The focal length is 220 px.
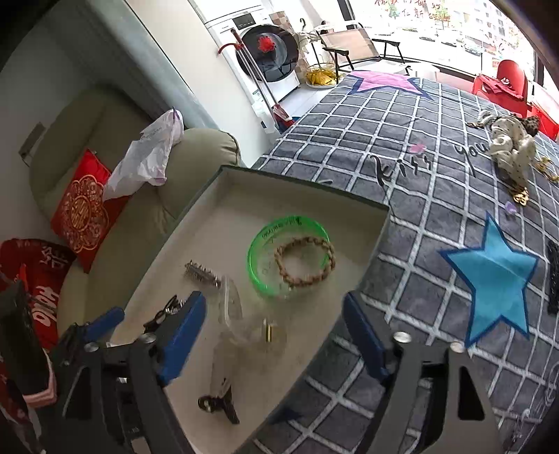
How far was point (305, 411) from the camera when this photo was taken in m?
0.12

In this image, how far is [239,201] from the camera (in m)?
0.26

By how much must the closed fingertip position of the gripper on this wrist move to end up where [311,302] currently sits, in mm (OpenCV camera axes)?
(30, 16, 38)

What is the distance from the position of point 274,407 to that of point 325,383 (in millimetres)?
46

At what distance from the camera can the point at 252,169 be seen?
0.753 ft

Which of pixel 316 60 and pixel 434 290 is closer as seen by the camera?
pixel 434 290

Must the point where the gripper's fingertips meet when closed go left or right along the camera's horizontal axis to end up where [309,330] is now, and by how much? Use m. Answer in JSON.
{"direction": "right", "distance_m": 0.027}

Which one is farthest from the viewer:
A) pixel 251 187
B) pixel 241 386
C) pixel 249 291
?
pixel 251 187

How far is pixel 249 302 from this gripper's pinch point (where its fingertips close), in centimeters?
6.7

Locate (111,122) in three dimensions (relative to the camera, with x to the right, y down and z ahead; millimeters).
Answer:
(-740, -530, 662)

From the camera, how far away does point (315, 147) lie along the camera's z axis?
0.26m

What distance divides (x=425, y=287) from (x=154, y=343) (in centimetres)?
18.2

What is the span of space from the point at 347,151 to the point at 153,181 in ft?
1.34

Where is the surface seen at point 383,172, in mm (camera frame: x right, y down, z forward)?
(119, -72, 203)

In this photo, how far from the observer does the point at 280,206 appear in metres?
0.22

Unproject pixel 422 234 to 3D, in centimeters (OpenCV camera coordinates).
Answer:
(13.3, -0.4, 15.8)

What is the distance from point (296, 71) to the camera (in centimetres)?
147.0

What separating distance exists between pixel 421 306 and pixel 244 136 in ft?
3.79

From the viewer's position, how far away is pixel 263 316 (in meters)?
0.18

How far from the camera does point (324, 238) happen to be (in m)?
0.17

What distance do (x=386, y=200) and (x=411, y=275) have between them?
0.08 meters

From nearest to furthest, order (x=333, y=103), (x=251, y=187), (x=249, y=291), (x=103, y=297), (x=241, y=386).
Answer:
1. (x=241, y=386)
2. (x=249, y=291)
3. (x=251, y=187)
4. (x=333, y=103)
5. (x=103, y=297)

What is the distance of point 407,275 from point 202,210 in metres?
0.24

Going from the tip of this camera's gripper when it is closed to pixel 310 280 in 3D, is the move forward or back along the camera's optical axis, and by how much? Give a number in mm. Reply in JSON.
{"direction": "forward", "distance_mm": 24}

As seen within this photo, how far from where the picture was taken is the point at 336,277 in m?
0.17

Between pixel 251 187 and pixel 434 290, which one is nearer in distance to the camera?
pixel 434 290

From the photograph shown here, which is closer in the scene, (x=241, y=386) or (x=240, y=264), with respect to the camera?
(x=241, y=386)
